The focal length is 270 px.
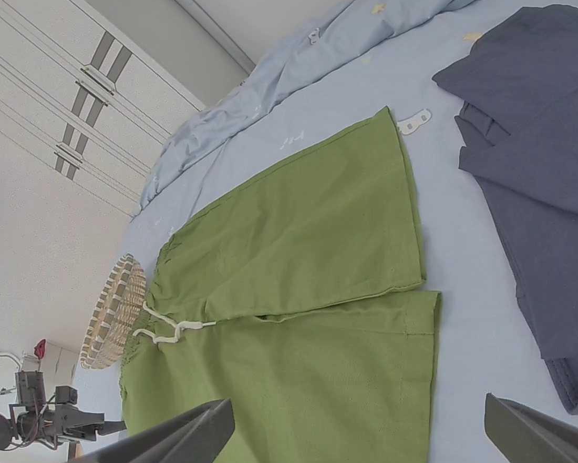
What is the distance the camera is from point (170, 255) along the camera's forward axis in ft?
1.75

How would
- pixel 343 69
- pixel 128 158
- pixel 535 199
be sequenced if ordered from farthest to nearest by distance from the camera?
1. pixel 128 158
2. pixel 343 69
3. pixel 535 199

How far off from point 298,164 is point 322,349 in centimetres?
27.4

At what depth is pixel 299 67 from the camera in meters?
0.61

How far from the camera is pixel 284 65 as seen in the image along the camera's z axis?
0.65 m

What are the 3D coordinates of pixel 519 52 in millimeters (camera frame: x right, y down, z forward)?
(252, -225, 217)

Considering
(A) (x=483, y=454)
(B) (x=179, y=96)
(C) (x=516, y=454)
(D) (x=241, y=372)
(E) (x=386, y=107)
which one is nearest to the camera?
(C) (x=516, y=454)

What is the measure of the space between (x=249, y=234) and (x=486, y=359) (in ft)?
1.03

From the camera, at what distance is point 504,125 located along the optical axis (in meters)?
0.20

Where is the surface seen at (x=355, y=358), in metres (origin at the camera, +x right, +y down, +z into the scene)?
(0.047, 0.094, 0.184)

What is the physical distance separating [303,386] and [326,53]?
639 millimetres

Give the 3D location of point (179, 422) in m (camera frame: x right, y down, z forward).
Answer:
(-0.036, 0.056, 0.071)

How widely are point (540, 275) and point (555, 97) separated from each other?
0.19 m

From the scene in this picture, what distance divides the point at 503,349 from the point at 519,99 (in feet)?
0.78

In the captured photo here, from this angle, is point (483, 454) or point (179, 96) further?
point (179, 96)

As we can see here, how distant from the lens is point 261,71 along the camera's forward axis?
30.13 inches

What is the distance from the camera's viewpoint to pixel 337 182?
1.018 feet

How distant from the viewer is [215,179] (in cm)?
65.4

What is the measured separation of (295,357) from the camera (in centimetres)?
22.2

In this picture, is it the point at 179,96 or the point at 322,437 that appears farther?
the point at 179,96

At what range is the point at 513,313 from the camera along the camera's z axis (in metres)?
0.13

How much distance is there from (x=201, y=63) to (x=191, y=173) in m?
0.91

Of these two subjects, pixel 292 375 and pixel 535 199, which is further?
pixel 292 375
